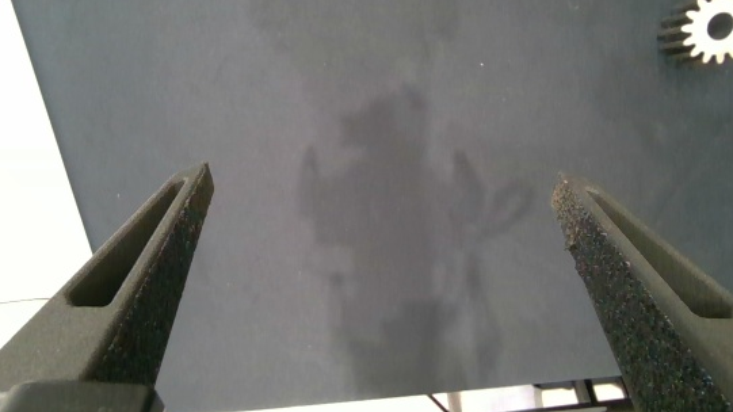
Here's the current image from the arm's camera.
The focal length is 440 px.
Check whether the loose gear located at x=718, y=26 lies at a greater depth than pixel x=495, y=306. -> Nope
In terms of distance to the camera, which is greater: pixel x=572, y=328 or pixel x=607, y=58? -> Pixel x=572, y=328
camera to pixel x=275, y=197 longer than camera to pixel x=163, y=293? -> Yep
